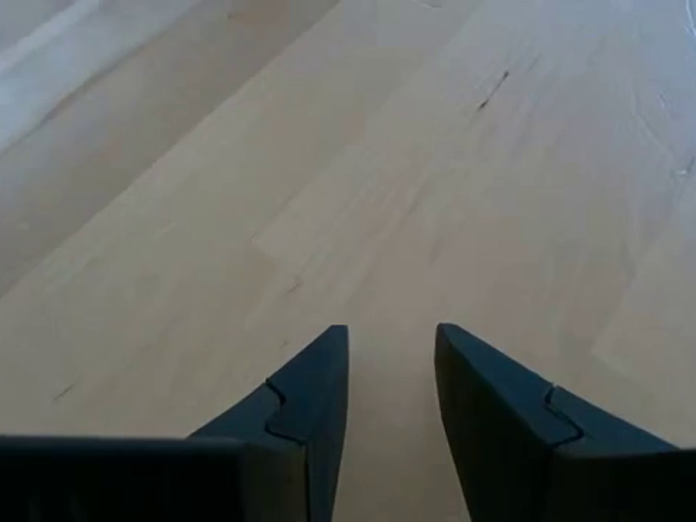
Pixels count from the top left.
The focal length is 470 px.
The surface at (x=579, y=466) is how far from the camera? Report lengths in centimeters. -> 5.0 centimetres.
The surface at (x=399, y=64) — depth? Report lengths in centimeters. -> 17.0 centimetres.
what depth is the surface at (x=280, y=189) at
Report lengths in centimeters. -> 14.7 centimetres.
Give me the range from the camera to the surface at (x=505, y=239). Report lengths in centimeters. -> 13.7 centimetres.
